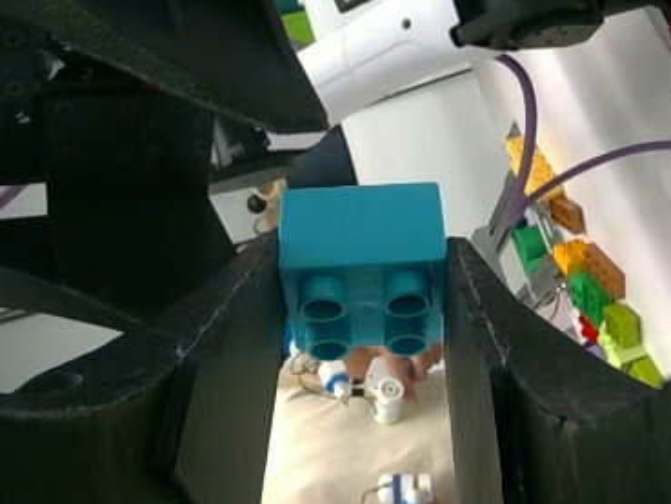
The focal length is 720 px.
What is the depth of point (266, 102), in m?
0.144
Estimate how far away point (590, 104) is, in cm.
68.6
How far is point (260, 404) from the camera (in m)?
0.111
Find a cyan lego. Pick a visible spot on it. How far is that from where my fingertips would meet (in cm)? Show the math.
Where the fingertips would meet: at (366, 241), depth: about 14.9 cm
Cyan lego: at (360, 248), depth: about 13.6 cm
Ahead = object depth - fingertip depth = 13.6 - 14.9 = -1.3 cm
Right of the fingertips: about -0.1 cm
Down from the fingertips: about 0.0 cm
Total distance = sqrt(ahead^2 + right^2 + down^2) = sqrt((-1.3)^2 + (-0.1)^2 + 0.0^2) = 1.3 cm
